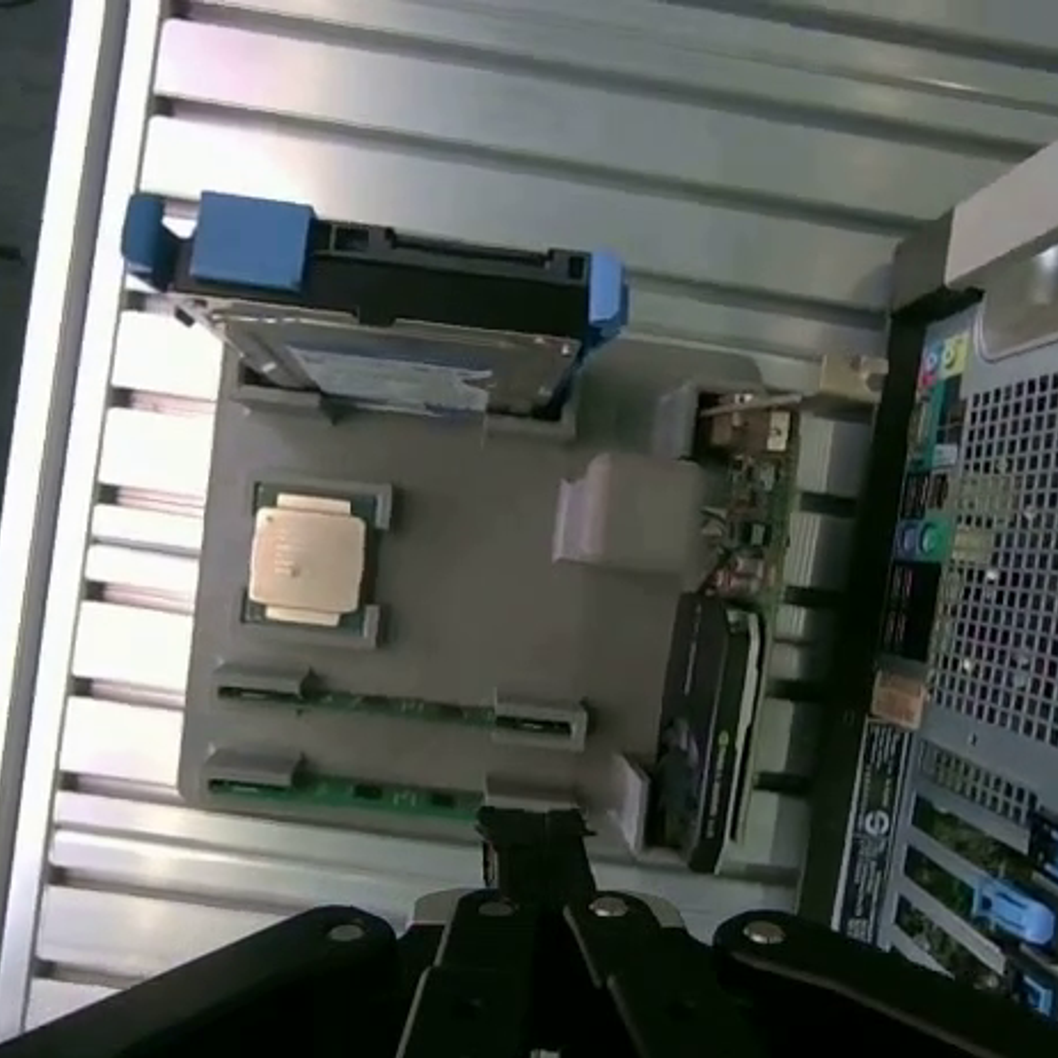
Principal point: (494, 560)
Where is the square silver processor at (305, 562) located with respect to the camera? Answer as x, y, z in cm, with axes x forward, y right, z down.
(34.9, -7.3, 0.1)
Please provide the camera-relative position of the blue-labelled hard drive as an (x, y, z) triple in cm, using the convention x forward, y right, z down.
(21.5, -3.5, -6.0)
